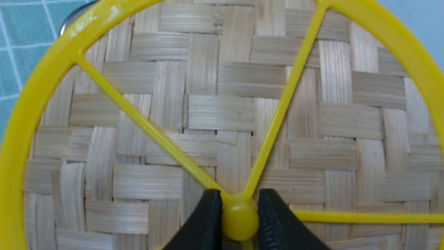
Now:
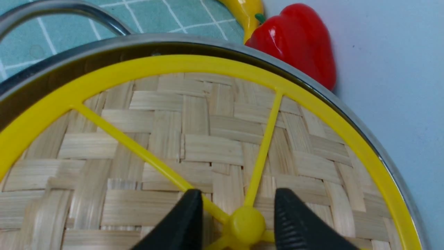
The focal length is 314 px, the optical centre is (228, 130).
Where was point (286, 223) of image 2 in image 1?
on the gripper
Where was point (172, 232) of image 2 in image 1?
on the gripper
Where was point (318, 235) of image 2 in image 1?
on the gripper
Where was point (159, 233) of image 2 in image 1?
on the gripper
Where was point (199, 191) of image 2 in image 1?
on the gripper
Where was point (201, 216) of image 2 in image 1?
on the gripper
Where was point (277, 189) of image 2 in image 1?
on the gripper
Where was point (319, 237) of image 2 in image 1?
on the gripper
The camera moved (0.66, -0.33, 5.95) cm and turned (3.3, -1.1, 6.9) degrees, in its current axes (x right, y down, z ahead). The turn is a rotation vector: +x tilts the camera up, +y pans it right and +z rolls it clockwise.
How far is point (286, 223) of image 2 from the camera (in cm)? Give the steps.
Match in image 1: it moves with the camera, so can't triangulate
Estimated depth ~ 9.9 cm
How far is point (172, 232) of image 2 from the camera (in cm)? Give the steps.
Match in image 1: it moves with the camera, so can't triangulate
Estimated depth ~ 8.3 cm
